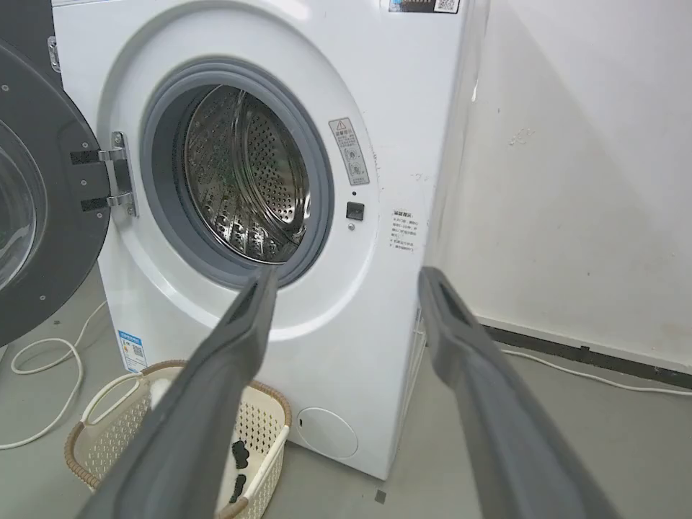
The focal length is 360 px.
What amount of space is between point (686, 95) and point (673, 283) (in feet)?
1.329

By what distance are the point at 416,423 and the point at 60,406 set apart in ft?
2.441

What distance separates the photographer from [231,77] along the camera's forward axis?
439 millimetres

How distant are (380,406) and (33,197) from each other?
1.860 ft

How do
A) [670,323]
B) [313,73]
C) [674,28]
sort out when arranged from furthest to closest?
1. [670,323]
2. [674,28]
3. [313,73]

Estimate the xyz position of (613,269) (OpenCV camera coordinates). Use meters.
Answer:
(0.627, 0.024, 0.834)

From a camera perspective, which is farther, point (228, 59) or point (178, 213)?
point (178, 213)

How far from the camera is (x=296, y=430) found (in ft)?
2.051

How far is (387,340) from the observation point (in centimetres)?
48.0

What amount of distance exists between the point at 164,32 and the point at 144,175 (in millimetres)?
215

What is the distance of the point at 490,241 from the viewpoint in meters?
0.908

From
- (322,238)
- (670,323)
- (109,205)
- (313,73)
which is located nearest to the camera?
(313,73)

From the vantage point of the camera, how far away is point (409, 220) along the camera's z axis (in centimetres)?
40.7

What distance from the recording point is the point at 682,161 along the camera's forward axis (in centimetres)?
71.2

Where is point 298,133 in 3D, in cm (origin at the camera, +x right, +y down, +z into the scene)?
(-5.8, -15.5, 43.3)

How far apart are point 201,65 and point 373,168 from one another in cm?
26.9

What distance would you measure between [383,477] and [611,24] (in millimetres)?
945

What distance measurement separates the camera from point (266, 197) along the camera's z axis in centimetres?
92.9

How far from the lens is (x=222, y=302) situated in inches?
23.56

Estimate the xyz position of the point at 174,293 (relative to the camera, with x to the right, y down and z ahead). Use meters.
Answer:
(-0.307, 0.061, 0.629)

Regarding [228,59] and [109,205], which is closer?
[228,59]

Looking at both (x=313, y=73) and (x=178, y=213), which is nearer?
(x=313, y=73)

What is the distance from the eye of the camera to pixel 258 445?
2.080 ft
